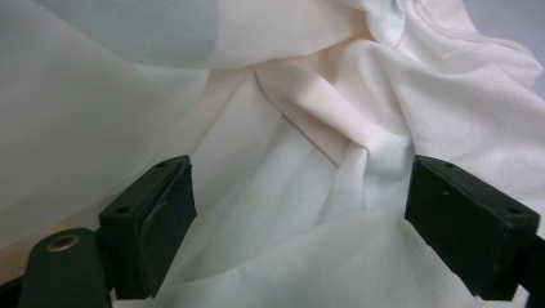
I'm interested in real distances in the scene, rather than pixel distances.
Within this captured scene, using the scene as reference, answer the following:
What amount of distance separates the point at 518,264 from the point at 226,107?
0.536 ft

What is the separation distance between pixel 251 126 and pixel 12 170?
0.410 ft

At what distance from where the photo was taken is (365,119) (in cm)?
15.8

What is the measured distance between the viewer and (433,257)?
90mm

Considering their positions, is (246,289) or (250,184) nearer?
(246,289)

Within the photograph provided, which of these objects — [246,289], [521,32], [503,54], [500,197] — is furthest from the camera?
[521,32]

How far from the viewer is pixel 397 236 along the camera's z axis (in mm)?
113

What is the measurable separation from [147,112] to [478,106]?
149 mm

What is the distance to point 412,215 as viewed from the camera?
0.09m

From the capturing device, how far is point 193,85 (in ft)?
0.43

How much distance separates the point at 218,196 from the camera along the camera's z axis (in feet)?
0.53

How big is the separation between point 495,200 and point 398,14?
0.490 ft

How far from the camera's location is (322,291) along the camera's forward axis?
10.9cm

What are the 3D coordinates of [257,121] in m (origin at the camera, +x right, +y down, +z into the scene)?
(-0.010, -0.022, 0.188)

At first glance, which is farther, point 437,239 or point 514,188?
point 514,188

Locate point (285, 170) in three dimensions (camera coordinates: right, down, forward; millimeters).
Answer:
(8, 10, 175)

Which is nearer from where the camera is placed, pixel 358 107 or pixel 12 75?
pixel 12 75

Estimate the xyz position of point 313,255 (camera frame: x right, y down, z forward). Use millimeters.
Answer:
(17, 43, 117)

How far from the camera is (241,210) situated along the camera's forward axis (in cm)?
15.9

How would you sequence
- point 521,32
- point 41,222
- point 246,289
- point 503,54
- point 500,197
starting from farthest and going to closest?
point 521,32, point 503,54, point 246,289, point 41,222, point 500,197

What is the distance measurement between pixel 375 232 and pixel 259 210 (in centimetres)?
6.7

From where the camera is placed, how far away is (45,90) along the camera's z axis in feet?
0.26

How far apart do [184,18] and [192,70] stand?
0.080ft
